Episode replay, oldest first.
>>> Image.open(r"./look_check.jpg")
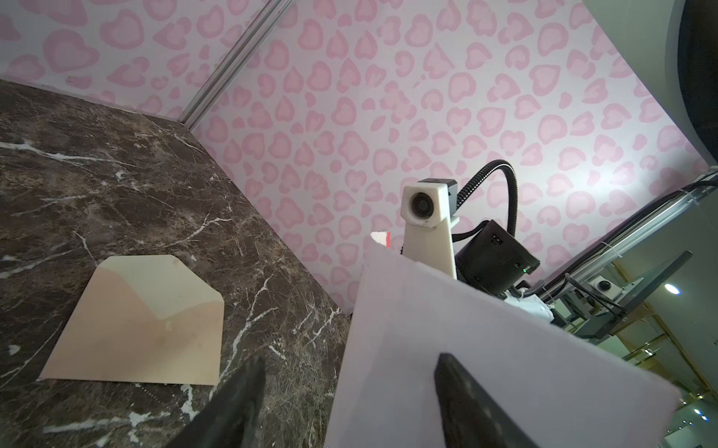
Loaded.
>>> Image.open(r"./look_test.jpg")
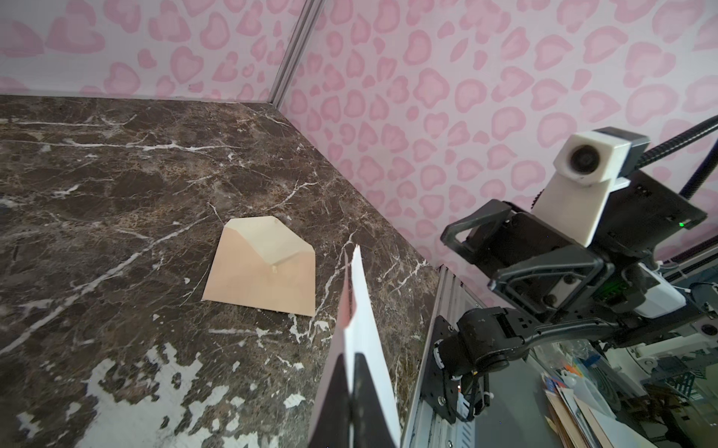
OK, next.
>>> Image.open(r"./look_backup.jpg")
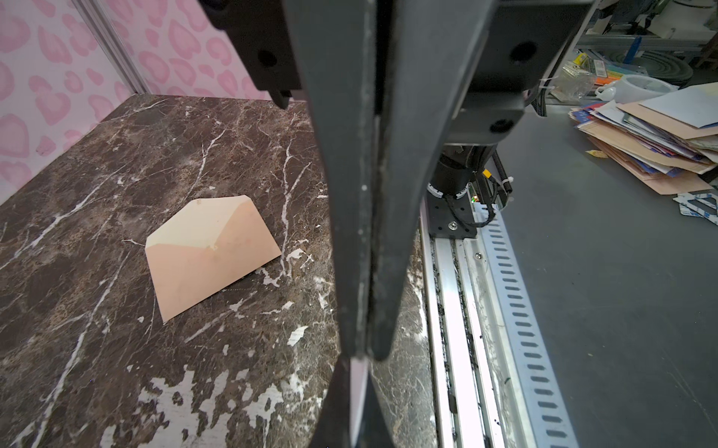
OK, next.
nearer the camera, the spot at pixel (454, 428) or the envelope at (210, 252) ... spot at pixel (454, 428)
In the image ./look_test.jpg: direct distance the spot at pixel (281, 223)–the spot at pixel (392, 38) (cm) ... 53
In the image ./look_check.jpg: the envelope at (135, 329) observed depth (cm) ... 28
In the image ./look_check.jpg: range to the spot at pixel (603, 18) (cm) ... 61
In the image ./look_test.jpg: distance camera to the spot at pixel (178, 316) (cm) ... 30
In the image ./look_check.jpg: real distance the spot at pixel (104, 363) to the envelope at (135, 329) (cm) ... 4
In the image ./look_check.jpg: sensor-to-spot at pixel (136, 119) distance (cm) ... 54
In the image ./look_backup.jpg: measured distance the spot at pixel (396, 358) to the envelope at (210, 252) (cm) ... 28
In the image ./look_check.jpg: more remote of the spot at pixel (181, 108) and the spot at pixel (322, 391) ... spot at pixel (181, 108)
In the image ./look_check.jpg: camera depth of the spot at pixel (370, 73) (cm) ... 68
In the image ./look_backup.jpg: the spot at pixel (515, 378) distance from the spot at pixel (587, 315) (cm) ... 13
